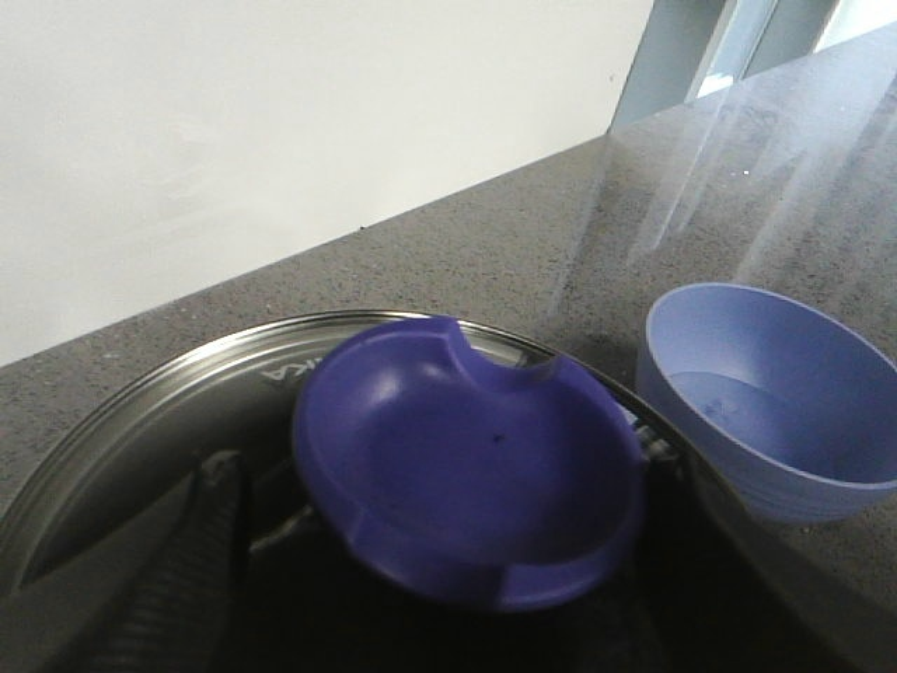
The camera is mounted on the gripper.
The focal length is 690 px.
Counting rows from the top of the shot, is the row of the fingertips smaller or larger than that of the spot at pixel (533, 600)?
smaller
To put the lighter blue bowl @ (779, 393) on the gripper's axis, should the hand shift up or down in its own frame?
down
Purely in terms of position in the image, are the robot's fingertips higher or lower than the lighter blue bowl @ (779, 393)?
lower
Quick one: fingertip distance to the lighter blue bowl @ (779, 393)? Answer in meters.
0.365
